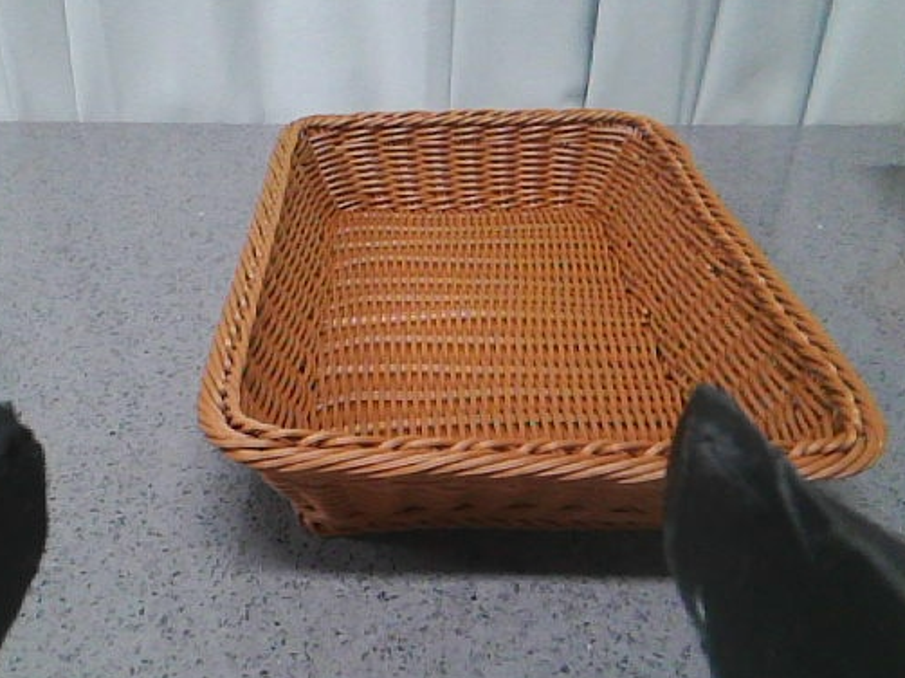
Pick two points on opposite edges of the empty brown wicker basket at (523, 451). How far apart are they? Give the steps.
Actual size ≈ 24.3 cm
Opposite edges: (218, 326), (811, 314)
Apparent size = √((811 − 218)² + (326 − 314)²) = 593 px
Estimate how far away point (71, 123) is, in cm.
75.7
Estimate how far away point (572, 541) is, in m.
0.344
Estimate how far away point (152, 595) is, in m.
0.322
